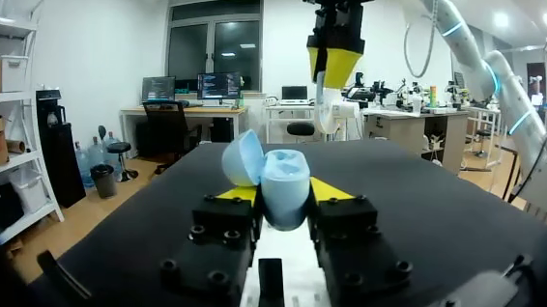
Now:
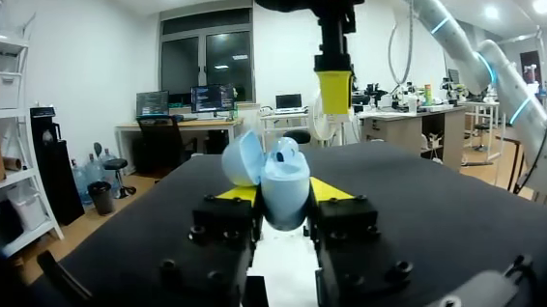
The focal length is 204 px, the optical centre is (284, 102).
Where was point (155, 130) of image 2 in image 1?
[160, 115]
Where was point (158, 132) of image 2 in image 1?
[162, 117]
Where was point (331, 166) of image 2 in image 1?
[333, 163]
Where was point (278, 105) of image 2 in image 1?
[284, 96]
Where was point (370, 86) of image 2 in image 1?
[376, 83]
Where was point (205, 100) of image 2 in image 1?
[211, 88]
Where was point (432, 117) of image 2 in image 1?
[435, 119]
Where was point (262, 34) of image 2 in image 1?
[271, 24]
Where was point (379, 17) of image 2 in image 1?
[389, 15]
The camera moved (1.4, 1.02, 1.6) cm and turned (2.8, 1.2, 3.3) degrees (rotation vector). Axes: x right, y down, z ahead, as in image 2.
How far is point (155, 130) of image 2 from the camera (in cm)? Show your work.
Same point in image 1: (160, 115)
Lens distortion: too large to triangulate
Estimated depth: about 154.3 cm
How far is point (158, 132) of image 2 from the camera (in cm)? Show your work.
Same point in image 1: (162, 117)
Lens distortion: too large to triangulate
Estimated depth: about 154.8 cm
